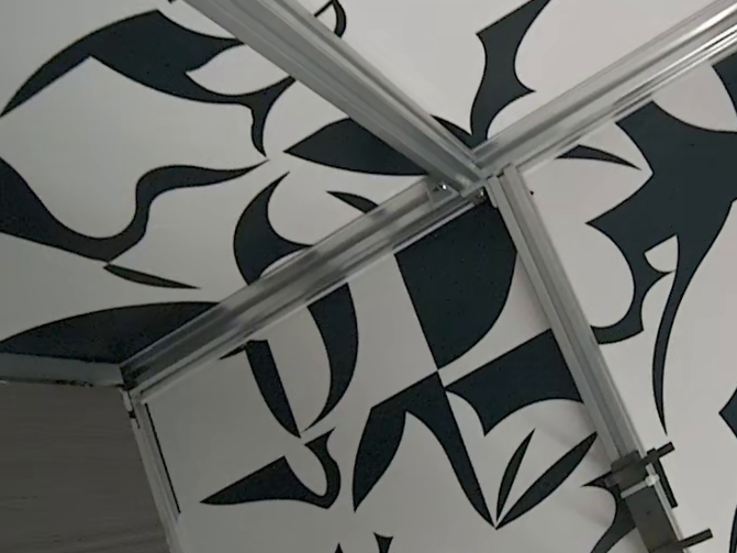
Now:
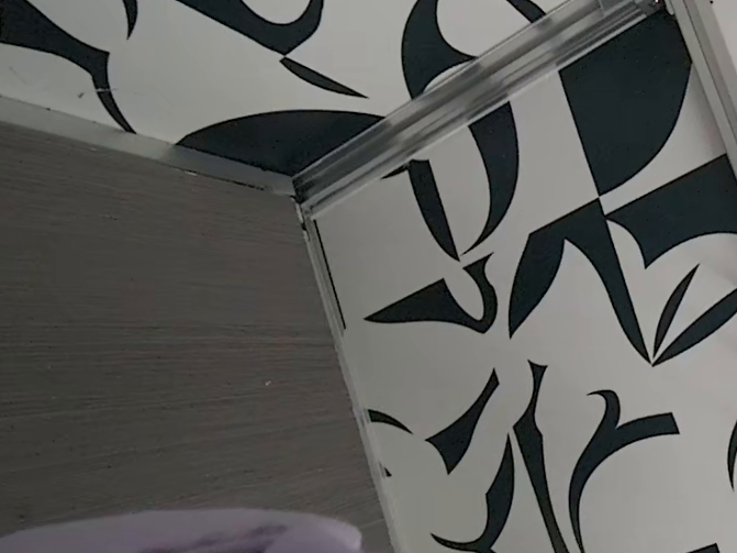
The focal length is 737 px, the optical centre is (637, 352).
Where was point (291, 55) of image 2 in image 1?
[115, 261]
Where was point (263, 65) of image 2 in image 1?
[84, 273]
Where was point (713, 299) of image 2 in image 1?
[549, 462]
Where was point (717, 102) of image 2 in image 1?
[541, 282]
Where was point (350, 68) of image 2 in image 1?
[180, 266]
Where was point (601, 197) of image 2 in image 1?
[439, 370]
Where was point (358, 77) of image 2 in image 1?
[189, 272]
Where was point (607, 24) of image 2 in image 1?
[439, 213]
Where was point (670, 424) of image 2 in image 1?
out of view
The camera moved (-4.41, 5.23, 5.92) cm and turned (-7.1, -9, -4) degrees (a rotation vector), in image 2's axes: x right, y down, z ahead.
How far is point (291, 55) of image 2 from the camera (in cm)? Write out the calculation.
In image 1: (115, 261)
Lens distortion: small, but non-square pixels can throw off triangulation
Depth ~ 62.9 cm
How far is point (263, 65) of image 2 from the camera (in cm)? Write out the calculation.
In image 1: (84, 273)
Lens distortion: small, but non-square pixels can throw off triangulation
Depth ~ 62.6 cm
